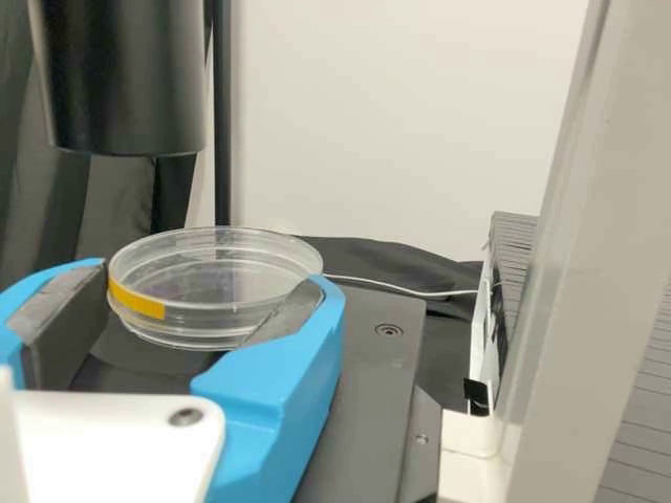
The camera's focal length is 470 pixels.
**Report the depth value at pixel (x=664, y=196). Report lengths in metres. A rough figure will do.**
0.10m.

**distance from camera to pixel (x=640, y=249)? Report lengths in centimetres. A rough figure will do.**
10cm.

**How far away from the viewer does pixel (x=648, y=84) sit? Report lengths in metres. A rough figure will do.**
0.09m.

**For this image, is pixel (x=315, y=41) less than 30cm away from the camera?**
No.

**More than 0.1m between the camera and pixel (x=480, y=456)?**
Yes.

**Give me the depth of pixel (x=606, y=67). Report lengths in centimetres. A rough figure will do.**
10cm.

